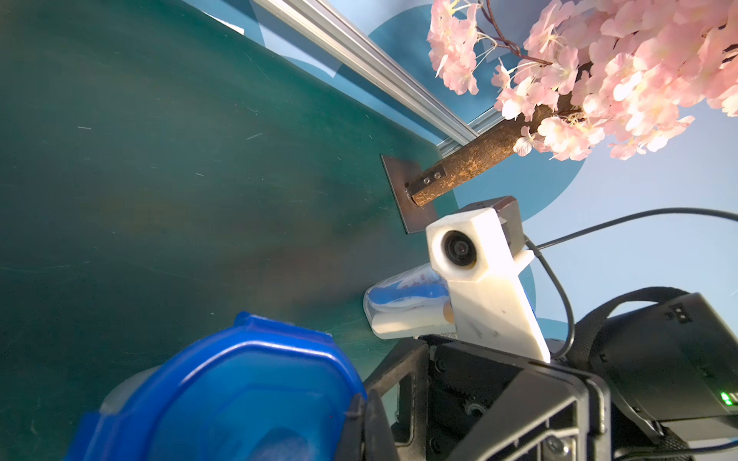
**Am I right that the surface at column 152, row 196 is closer to the camera than the surface at column 189, row 350, or not?
Options: No | Yes**
No

**Give me the depth of the surface at column 57, row 47.
Options: 40 mm | 106 mm | 65 mm | 172 mm**
172 mm

**the camera and the surface at column 474, row 110 more than 1000 mm apart?
Options: Yes | No**
No

**What's the camera depth reading for the surface at column 458, row 290?
Options: 131 mm | 56 mm | 37 mm | 86 mm**
131 mm

**Let me know the depth of the surface at column 210, row 43.
Options: 632 mm | 400 mm | 997 mm | 254 mm**
254 mm

**distance the surface at column 210, row 43 and the surface at column 152, row 196
Options: 43 mm | 167 mm | 68 mm | 106 mm**
167 mm

